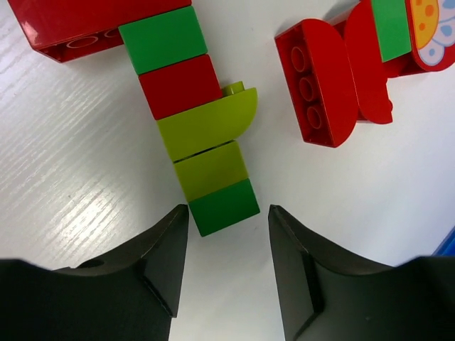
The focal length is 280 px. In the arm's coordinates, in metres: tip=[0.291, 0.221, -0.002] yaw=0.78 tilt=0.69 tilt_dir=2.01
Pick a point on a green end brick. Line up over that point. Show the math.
Green end brick: pixel (161, 40)
Spot straight below the gripper: (227, 214)
Offset right in the image: about -0.030 m
Offset up in the image: about 0.082 m
Image right, in the arm's axes = (cos(yaw), sin(yaw)) = (cos(0.78), sin(0.78)) = (0.711, 0.703)
Image up, in the arm's axes = (-sin(yaw), cos(yaw)) = (-0.703, 0.711)
Move = offset right * image right + offset up * image up = -0.030 * (0.711, 0.703) + 0.082 * (-0.703, 0.711) = (-0.079, 0.037) m
Target = tip + move = (0.291, 0.221) + (-0.079, 0.037) = (0.212, 0.258) m
Length of the move = sqrt((-0.079)^2 + 0.037^2) = 0.087 m
Lined up already (within 0.02 m)? 0.087 >= 0.02, so no
